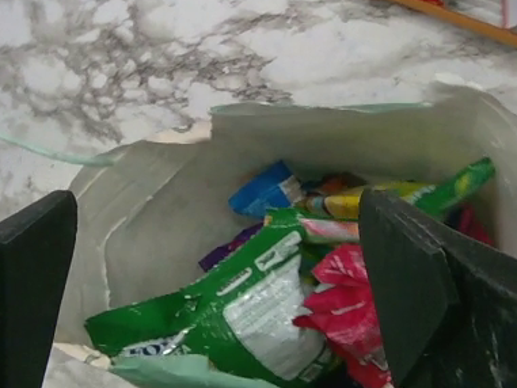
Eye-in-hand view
<question>How far off are the gripper fingertips from the bag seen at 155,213 in inches?</question>
<answer>I estimate 7.7 inches.</answer>
<question>Find the distance between the green packet seen at 231,318 and the camera. Answer in inches.</question>
<answer>About 10.6 inches from the camera.</answer>
